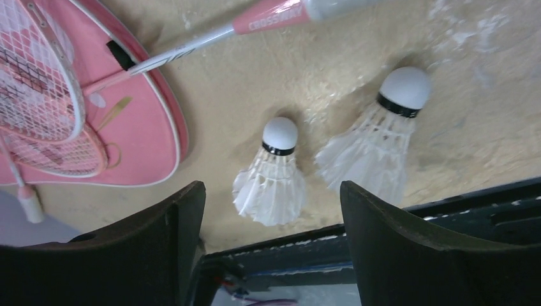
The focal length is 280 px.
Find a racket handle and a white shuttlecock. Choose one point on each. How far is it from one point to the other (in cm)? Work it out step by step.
Racket handle: pixel (27, 196), depth: about 49.5 cm
White shuttlecock: pixel (269, 185), depth: about 22.0 cm
Gap across the image: about 44.8 cm
Depth gap = 49.5 - 22.0 = 27.5 cm
Total distance = sqrt(gap across the image^2 + depth gap^2) = sqrt(44.8^2 + 27.5^2) = 52.6 cm
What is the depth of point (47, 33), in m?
0.180
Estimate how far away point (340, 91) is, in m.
0.188
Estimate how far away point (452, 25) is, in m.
0.142
